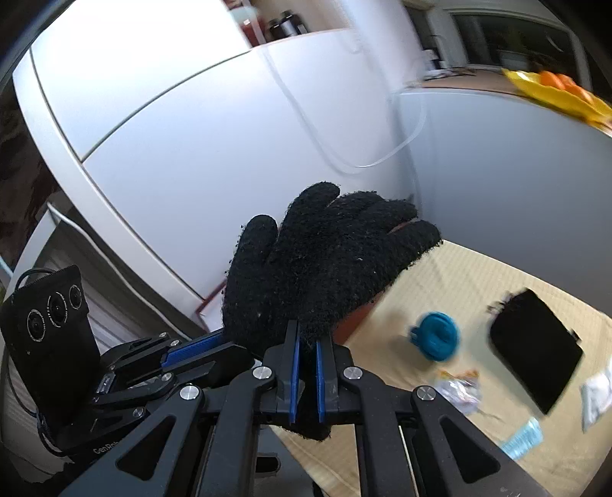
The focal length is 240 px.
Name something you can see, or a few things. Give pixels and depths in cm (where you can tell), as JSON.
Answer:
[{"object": "black folded cloth", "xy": [535, 344]}, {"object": "white packet", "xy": [596, 394]}, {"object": "light blue packet", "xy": [521, 438]}, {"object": "crinkled wrapper", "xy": [456, 390], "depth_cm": 19.5}, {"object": "yellow striped tablecloth", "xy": [477, 275], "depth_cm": 28.5}]

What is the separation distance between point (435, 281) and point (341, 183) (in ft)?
0.909

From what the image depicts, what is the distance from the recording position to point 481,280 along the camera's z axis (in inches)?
10.94

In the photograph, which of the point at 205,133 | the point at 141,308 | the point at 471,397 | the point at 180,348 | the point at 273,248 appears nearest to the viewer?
the point at 180,348

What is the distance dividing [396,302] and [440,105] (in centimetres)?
45.6

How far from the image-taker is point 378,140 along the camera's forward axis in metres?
0.489

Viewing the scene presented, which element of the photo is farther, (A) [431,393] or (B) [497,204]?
(B) [497,204]

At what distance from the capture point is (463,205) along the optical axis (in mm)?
540

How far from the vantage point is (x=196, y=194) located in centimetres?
31.0

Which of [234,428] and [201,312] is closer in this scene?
[234,428]

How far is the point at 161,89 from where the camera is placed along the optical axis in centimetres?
21.0

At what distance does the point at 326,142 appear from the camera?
410 mm

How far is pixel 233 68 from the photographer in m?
0.254

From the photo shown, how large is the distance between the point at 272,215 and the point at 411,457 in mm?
395

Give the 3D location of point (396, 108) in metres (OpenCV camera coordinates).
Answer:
(0.228, -0.401, 0.473)

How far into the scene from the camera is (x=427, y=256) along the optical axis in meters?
0.352

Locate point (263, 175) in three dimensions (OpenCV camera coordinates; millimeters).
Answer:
(-72, -149, 365)

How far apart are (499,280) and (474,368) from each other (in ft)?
0.459
